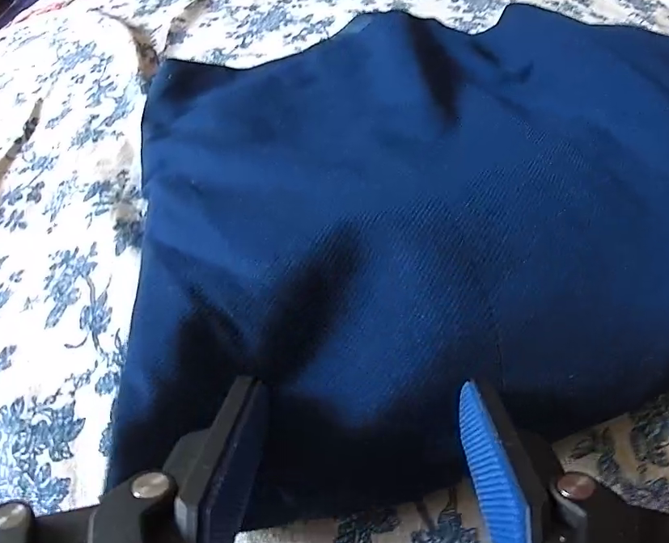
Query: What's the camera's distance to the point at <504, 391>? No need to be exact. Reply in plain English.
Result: The point at <504, 391> is at a depth of 5 inches.
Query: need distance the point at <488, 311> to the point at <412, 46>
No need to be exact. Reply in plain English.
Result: distance from the point at <488, 311> to the point at <412, 46> is roughly 9 inches
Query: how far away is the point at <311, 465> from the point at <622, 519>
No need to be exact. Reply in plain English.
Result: The vector from the point at <622, 519> to the point at <311, 465> has a length of 3 inches.
